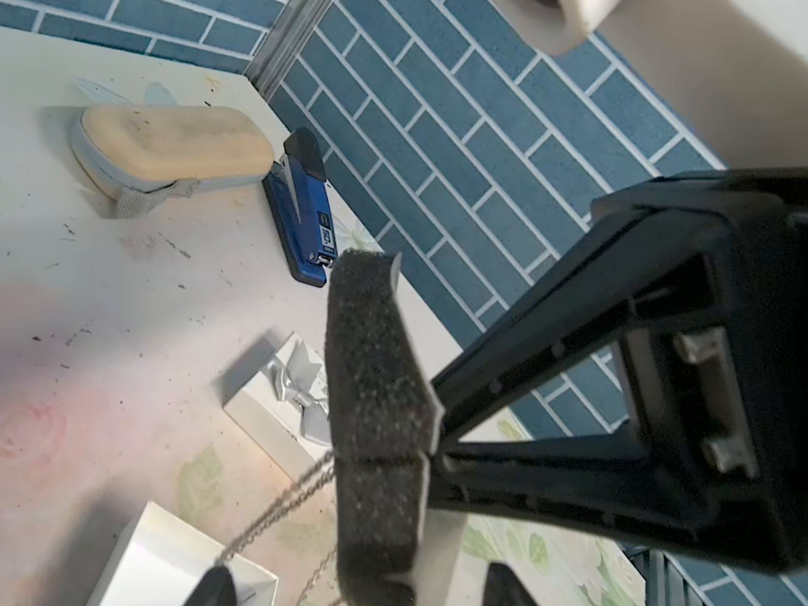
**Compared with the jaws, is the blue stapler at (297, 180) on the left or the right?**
The blue stapler at (297, 180)? left.

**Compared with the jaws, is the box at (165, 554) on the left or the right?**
The box at (165, 554)? left.

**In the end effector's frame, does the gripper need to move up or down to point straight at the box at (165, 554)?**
In the gripper's own frame, pointing straight at the box at (165, 554) requires the gripper to move down.

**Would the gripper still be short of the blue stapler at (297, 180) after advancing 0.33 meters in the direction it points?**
Yes.

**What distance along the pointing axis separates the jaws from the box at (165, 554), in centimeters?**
The box at (165, 554) is 10.3 centimeters ahead.

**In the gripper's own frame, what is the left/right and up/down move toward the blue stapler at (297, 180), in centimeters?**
Move the gripper 5.6 centimeters left and 6.9 centimeters down.

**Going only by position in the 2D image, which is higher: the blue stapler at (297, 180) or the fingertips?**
In the 2D image, the blue stapler at (297, 180) appears higher than the fingertips.

